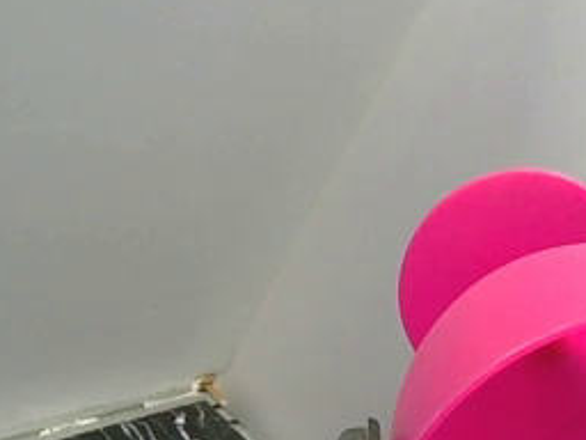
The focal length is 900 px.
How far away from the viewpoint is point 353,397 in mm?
994

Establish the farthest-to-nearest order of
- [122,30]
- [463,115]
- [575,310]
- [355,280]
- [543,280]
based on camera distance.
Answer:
[355,280], [463,115], [122,30], [543,280], [575,310]

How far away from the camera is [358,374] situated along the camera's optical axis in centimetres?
98.9

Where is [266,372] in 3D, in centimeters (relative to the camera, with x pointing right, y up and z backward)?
(-3.0, -18.3, -107.3)

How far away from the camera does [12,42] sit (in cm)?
66.1

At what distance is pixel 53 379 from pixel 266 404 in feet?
0.92

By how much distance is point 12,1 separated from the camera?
64.4 cm

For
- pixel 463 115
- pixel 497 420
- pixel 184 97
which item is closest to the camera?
pixel 497 420

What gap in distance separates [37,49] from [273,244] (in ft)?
1.32

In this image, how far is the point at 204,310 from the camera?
3.297ft

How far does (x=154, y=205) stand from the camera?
0.85 metres

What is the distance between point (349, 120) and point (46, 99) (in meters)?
0.36

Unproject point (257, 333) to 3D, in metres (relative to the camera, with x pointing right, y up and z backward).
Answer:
(-0.041, -0.137, -1.081)

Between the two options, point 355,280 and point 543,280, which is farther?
point 355,280

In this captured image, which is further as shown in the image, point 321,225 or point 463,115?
point 321,225

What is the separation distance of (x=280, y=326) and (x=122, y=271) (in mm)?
250

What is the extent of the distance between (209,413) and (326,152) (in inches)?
12.75

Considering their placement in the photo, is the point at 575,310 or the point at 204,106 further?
the point at 204,106

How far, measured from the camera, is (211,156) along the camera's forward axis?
34.11 inches

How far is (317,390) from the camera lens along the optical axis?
3.362 ft

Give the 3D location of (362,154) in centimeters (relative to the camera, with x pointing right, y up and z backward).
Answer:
(7.7, 6.8, -98.3)

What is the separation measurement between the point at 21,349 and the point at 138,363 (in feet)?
0.54

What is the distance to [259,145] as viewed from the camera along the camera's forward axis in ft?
2.97
